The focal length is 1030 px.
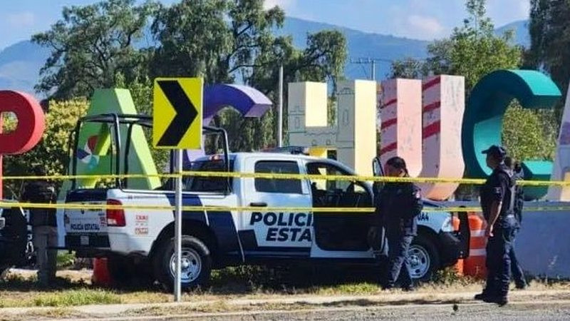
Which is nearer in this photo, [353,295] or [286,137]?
[353,295]

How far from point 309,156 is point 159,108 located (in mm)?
3349

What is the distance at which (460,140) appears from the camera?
20.5 metres

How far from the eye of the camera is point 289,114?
2833cm

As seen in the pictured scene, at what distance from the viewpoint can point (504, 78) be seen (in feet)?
56.6

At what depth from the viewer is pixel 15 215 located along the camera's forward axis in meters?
14.3

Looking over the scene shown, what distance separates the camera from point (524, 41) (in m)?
60.9

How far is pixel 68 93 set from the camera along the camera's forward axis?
58.0 metres

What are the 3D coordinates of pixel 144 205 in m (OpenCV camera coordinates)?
(-1.76, 0.56, 12.86)

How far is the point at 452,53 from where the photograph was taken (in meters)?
44.8

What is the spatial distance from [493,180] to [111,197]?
470cm

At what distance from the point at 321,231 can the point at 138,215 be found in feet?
8.43

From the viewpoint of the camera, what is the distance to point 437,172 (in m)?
21.4

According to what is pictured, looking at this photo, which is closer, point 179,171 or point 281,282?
point 179,171

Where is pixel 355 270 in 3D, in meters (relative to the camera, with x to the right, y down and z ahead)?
(1.06, 1.65, 15.40)

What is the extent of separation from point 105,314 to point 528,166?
10.6 metres

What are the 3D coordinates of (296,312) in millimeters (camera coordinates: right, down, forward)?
(119, 1637, 11133)

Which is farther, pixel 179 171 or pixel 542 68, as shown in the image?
pixel 542 68

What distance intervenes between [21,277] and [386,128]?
9.39 meters

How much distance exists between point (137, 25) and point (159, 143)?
4837 centimetres

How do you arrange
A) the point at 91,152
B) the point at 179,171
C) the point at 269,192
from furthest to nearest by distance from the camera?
the point at 91,152 > the point at 269,192 > the point at 179,171

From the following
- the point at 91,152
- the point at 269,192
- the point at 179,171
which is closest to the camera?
the point at 179,171

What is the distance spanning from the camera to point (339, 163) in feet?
47.7
